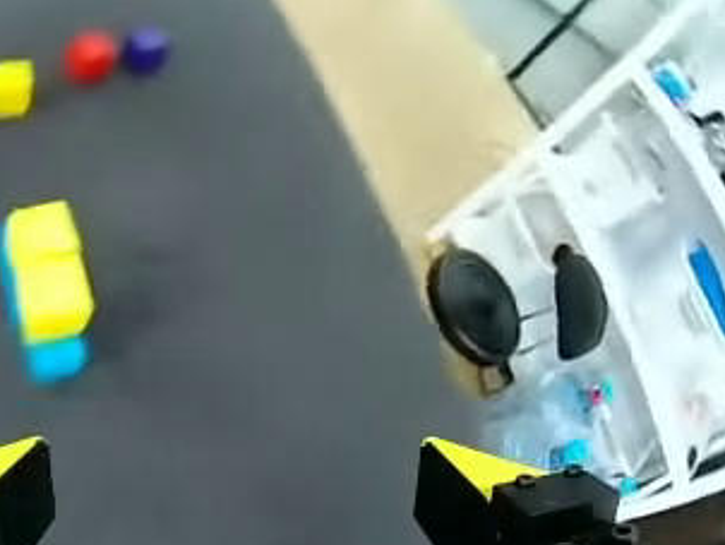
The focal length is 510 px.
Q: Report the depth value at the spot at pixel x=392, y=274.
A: 49cm
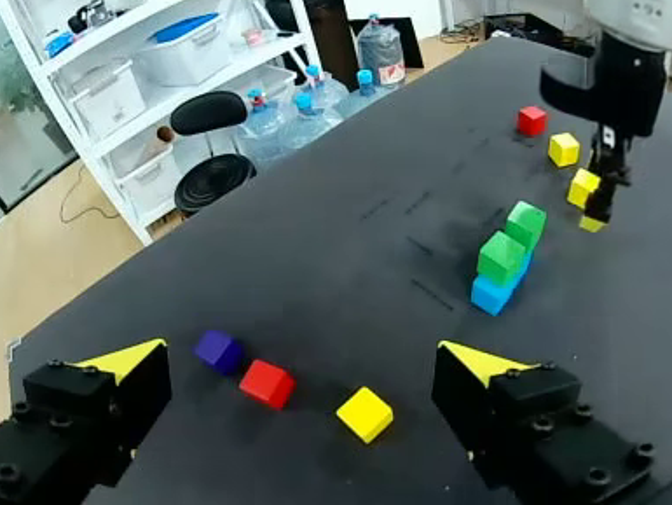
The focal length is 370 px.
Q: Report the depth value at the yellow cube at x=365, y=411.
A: 25cm
